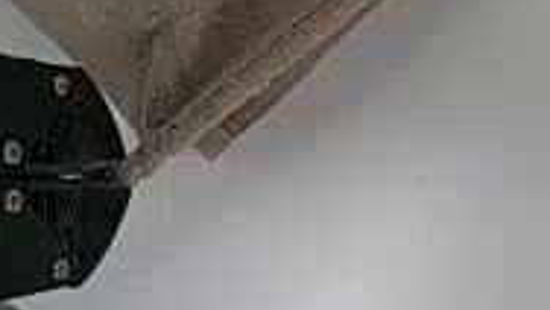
Q1. How far back from the lens is pixel (176, 92)?
A1. 248 mm, roughly.

Q2. How far away does pixel (235, 33) sit from the point where this was shot?
A2. That's 249 mm.

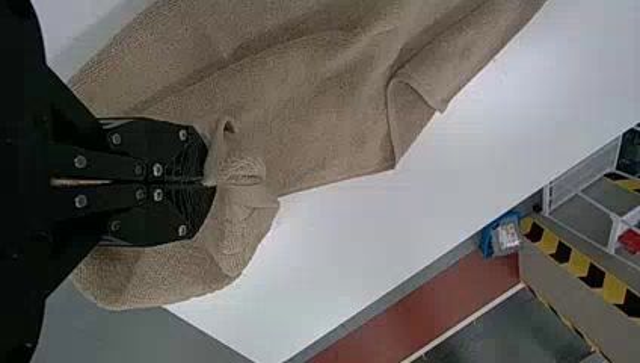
Q3. How far back from the lens is pixel (467, 173)?
A3. 468 mm, roughly.

Q4. How far away does pixel (568, 236) sit from the point where this was shot?
A4. That's 1968 mm.

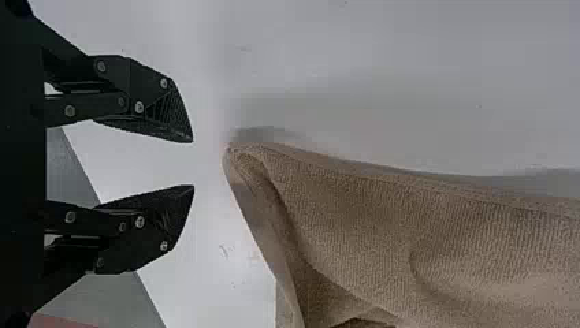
Q5. How far back from the lens is pixel (331, 161)?
A5. 216 mm, roughly.

Q6. How far away does pixel (274, 135) sit from the point where this was shot?
A6. That's 224 mm.

